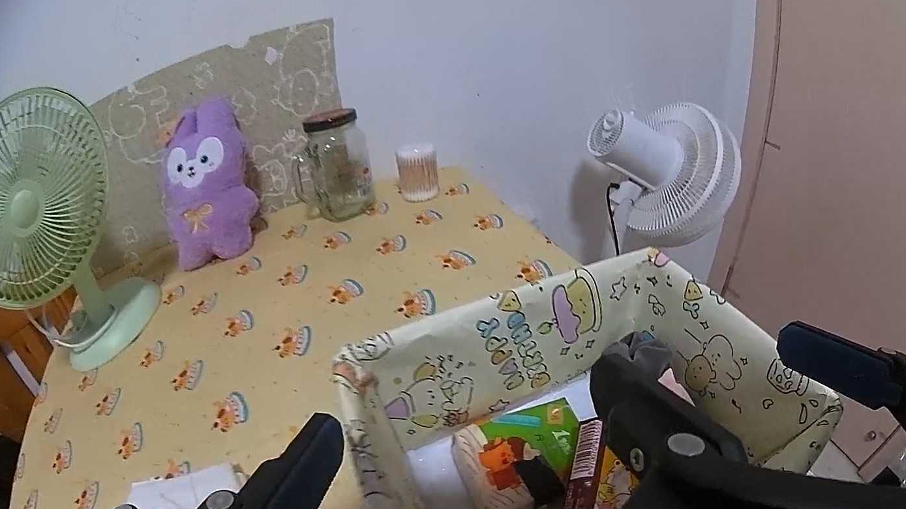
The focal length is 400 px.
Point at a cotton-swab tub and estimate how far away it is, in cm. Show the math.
Position in the image: (418, 174)
Edge pixels: (398, 176), (438, 171)
Apparent size = √((438 − 398)² + (176 − 171)²) = 40 px
True size ≈ 5.5 cm
Depth = focal length × true size ÷ apparent size = 400 × 5.5 ÷ 40 = 55.0 cm
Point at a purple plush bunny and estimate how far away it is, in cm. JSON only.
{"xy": [205, 182], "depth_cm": 38.8}
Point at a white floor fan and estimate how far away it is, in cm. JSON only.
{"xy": [671, 176], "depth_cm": 63.9}
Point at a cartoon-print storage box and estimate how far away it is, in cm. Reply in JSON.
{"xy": [469, 352], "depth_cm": 19.8}
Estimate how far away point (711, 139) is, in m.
0.578
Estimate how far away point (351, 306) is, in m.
0.356
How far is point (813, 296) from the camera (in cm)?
88.3
